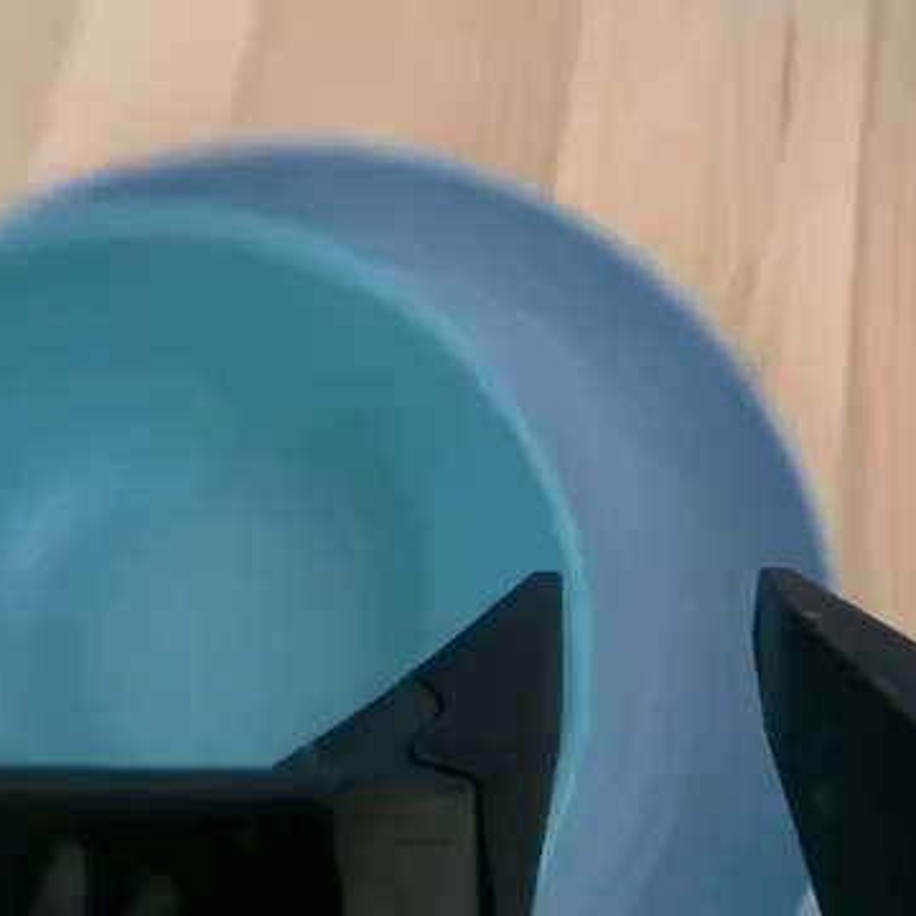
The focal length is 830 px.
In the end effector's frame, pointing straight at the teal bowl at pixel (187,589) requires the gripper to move down.
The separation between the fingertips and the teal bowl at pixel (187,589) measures 13.8 cm.
